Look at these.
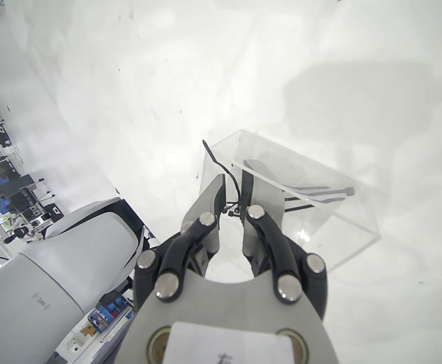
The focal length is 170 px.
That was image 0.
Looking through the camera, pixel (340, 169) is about 10 cm away.
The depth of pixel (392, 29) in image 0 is 6 cm.
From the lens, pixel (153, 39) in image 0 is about 12 cm away.
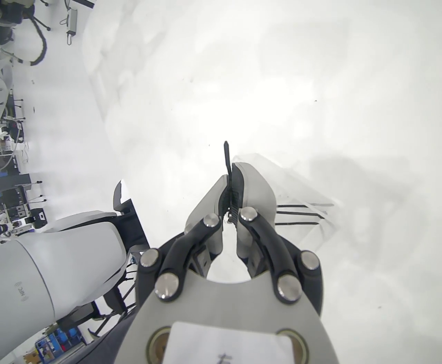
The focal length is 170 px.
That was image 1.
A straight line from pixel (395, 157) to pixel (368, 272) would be 10 cm long.
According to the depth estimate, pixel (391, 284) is 13 cm from the camera.
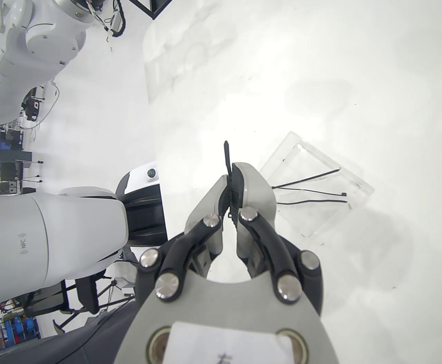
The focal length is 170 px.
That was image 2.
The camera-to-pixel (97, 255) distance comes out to 39 cm.
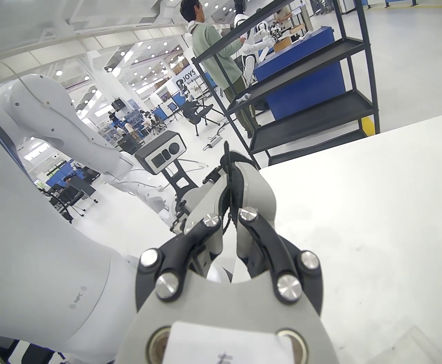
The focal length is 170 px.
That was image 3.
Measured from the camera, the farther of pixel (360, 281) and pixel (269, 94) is pixel (269, 94).
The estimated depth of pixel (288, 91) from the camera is 140 cm.
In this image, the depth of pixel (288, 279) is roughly 6 cm.
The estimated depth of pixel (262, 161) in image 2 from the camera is 23 cm.
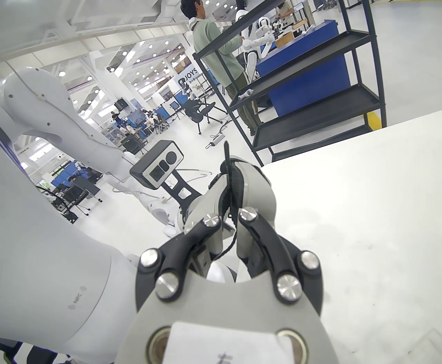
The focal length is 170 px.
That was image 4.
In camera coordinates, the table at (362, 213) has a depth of 29 cm.
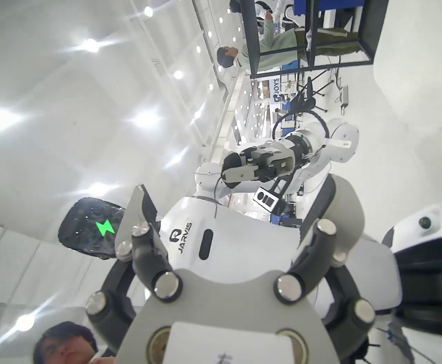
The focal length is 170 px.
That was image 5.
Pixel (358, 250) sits 39 cm from the camera.
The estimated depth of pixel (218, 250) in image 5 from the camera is 40 cm.
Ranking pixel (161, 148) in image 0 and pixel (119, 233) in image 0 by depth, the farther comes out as pixel (119, 233) in image 0.
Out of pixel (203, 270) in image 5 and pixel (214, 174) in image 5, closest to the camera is pixel (203, 270) in image 5.
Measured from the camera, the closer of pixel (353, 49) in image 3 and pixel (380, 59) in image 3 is pixel (353, 49) in image 3.
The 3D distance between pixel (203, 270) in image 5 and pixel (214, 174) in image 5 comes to 30 cm.
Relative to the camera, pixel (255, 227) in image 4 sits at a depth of 8 cm.
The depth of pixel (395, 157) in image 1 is 11 cm.
